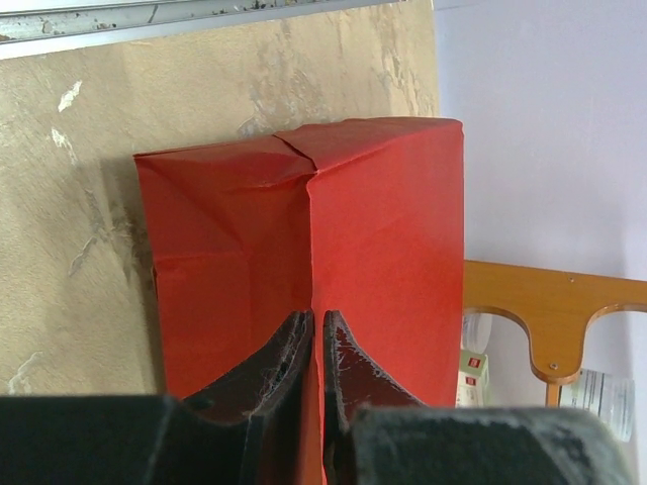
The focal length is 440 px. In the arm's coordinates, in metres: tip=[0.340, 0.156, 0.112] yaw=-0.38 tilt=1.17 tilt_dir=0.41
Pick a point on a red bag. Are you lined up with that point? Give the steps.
Red bag: pixel (305, 217)
Spot straight below the gripper: (185, 292)
Error right in the image: about 0.006 m
Error up in the image: about 0.034 m
Image right, in the arm's axes = (cos(yaw), sin(yaw)) = (cos(-0.38), sin(-0.38)) = (0.929, -0.371)
Image up, in the arm's axes = (-sin(yaw), cos(yaw)) = (0.371, 0.929)
Move = error right * image right + error up * image up = 0.006 * (0.929, -0.371) + 0.034 * (0.371, 0.929) = (0.018, 0.029) m
New position = tip + move = (0.340, 0.156) + (0.018, 0.029) = (0.358, 0.185) m
Distance to move = sqrt(0.018^2 + 0.029^2) = 0.034 m
Lined up (within 0.02 m)? 0.034 >= 0.02, so no
